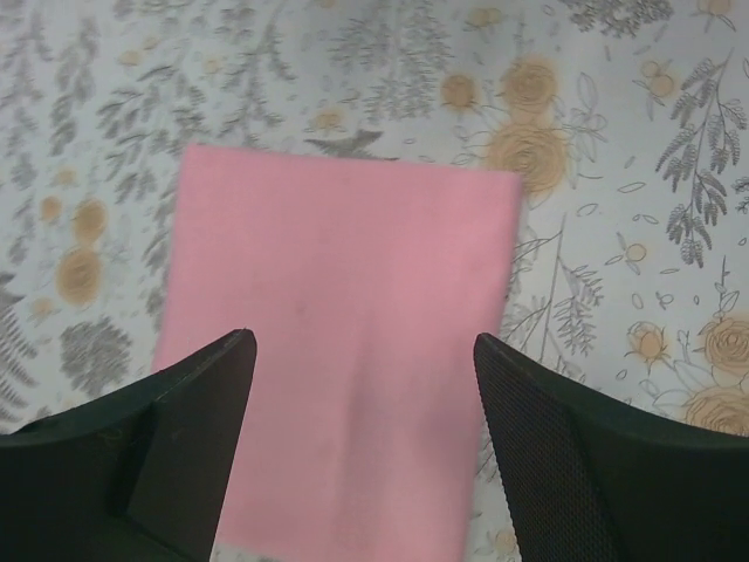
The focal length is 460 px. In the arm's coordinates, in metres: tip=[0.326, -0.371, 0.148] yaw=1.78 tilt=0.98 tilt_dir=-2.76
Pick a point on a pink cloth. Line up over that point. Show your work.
Pink cloth: pixel (365, 268)
Spot straight below the gripper: (410, 333)
Error right in the image ≈ -0.026 m
Error up in the image ≈ 0.036 m
Image right, in the arm's axes = (cos(yaw), sin(yaw)) = (cos(1.78), sin(1.78)) = (-0.208, 0.978)
Image up, in the arm's axes = (-sin(yaw), cos(yaw)) = (-0.978, -0.208)
Move = error right · image right + error up · image up = -0.026 · (-0.208, 0.978) + 0.036 · (-0.978, -0.208) = (-0.030, -0.033) m
New position = tip + move = (0.326, -0.371) + (-0.030, -0.033) = (0.296, -0.404) m
Length of the move = √((-0.030)² + (-0.033)²) = 0.045 m
Already lined up (within 0.02 m)? 0.045 ≥ 0.02, so no
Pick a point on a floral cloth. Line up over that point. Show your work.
Floral cloth: pixel (610, 100)
Spot straight below the gripper: (410, 333)
Error right in the image ≈ 0.107 m
Error up in the image ≈ 0.127 m
Image right, in the arm's axes = (cos(yaw), sin(yaw)) = (cos(1.78), sin(1.78)) = (-0.208, 0.978)
Image up, in the arm's axes = (-sin(yaw), cos(yaw)) = (-0.978, -0.208)
Move = error right · image right + error up · image up = 0.107 · (-0.208, 0.978) + 0.127 · (-0.978, -0.208) = (-0.146, 0.078) m
New position = tip + move = (0.326, -0.371) + (-0.146, 0.078) = (0.180, -0.293) m
Length of the move = √((-0.146)² + 0.078²) = 0.166 m
Already lined up (within 0.02 m)? 0.166 ≥ 0.02, so no
